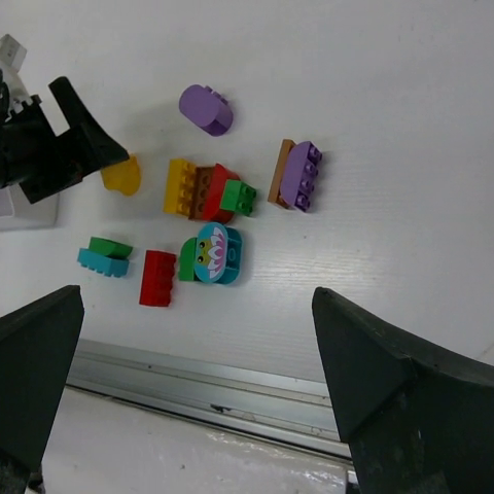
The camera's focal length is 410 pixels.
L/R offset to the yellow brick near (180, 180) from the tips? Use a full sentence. I need to move sideways to line up with the yellow brick near (180, 180), and the move is 3.1cm to the left.
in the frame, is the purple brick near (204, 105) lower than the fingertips Nope.
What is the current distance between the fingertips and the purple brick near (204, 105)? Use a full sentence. The separation between the fingertips and the purple brick near (204, 105) measures 34.7cm.
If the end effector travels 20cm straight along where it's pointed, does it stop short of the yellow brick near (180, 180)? Yep
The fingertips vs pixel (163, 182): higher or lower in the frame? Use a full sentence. In the frame, the fingertips appear lower than pixel (163, 182).
